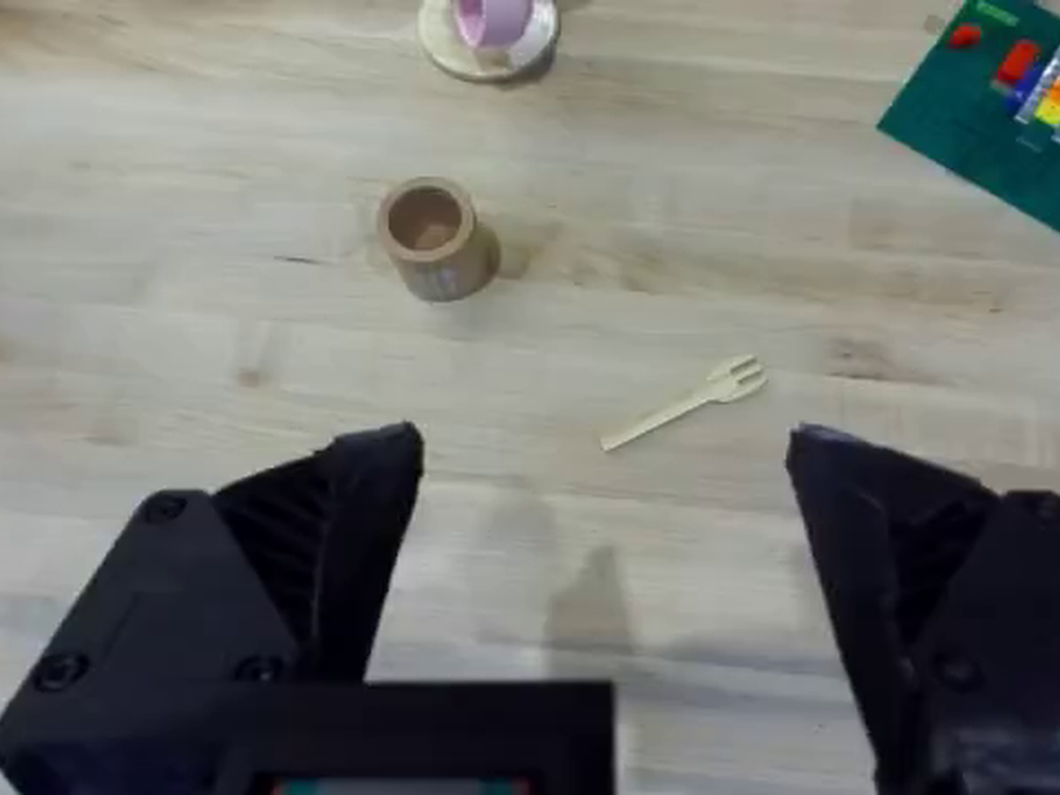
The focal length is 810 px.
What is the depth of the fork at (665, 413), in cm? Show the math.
Real span ≈ 11.2 cm
Opposite edges: (601, 446), (761, 366)
Span in the image = √((761 - 601)² + (446 - 366)²) = 179 px
Distance = focal length × real span / span in the image = 810 × 11.2 / 179 = 50.7 cm
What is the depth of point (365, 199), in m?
0.547
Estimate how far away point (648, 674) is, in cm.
45.2
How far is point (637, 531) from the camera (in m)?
0.477
